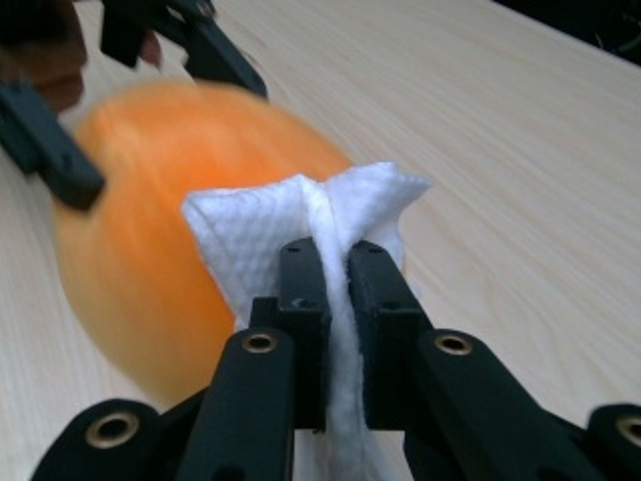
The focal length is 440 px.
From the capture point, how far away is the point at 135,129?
12.3 centimetres

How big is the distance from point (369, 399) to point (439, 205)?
218mm

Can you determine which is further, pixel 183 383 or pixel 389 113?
pixel 389 113

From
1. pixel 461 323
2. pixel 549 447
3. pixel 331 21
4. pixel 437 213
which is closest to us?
pixel 549 447

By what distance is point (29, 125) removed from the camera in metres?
0.114

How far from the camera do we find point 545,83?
0.411 metres

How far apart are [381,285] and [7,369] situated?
182mm

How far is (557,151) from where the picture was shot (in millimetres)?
337

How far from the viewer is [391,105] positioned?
0.356 metres

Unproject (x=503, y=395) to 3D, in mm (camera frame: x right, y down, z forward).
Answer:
(24, 21, 59)

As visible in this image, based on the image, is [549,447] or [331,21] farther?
[331,21]

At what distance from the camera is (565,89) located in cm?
40.7

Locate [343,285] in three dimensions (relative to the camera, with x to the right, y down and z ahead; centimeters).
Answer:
(0.5, 1.0, 9.5)

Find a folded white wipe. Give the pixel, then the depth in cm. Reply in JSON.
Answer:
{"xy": [303, 235], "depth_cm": 11.1}

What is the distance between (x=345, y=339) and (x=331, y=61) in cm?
35.9

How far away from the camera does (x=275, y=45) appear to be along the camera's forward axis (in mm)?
407

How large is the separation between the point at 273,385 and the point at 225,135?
87 mm

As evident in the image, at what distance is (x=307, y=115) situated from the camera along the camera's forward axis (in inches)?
13.12
